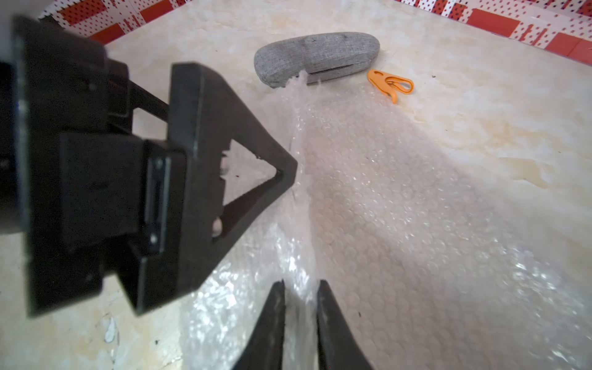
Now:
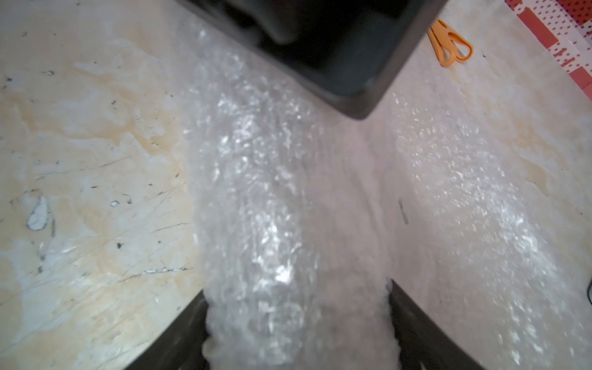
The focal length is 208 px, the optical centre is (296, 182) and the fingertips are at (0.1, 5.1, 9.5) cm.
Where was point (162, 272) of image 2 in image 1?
[184, 357]
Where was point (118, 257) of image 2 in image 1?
[157, 351]
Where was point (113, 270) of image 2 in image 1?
[154, 362]
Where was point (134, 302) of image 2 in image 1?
out of view
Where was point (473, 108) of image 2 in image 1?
[431, 130]
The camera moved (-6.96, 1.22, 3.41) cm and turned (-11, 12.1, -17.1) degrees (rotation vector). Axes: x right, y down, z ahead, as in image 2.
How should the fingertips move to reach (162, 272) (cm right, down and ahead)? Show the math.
Match in image 1: (184, 357)
Lens distortion: small
Without the rotation = (184, 357) rotated by (11, -12.1, 17.1) degrees = (93, 274)
Shift in x = 93 - 162 = -69 px
Pixels from centre = 93 - 296 = -203 px
Depth = (focal length · move right - pixels from centre · move ahead) / shift = (208 · (-6.96) - (-203) · 3.41) / (-69) = (-1447.68 - (-692.23)) / (-69) = -755.45 / (-69) = 10.9 cm
Right of the camera ≈ -7.0 cm
Down from the camera ≈ 4.5 cm
Offset = (right, down, depth) - fingertips = (-7.0, 4.5, 10.9) - (0.1, 5.1, 9.5) = (-7.1, -0.6, 1.4) cm
If I closed now, would that point be between the fingertips? no
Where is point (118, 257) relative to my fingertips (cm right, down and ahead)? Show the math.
Match in image 1: (157, 351)
Lens distortion: small
Without the rotation = (157, 351) rotated by (11, -12.1, 17.1) degrees = (61, 263)
Shift in x = 61 - 118 = -57 px
Pixels from centre = 61 - 296 = -235 px
Depth = (focal length · move right - pixels from centre · move ahead) / shift = (208 · (-6.96) - (-235) · 3.41) / (-57) = (-1447.68 - (-801.35)) / (-57) = -646.33 / (-57) = 11.3 cm
Right of the camera ≈ -9.7 cm
Down from the camera ≈ 3.9 cm
Offset = (right, down, depth) - fingertips = (-9.7, 3.9, 11.3) - (0.1, 5.1, 9.5) = (-9.8, -1.2, 1.8) cm
If I closed now, would that point be between the fingertips? no
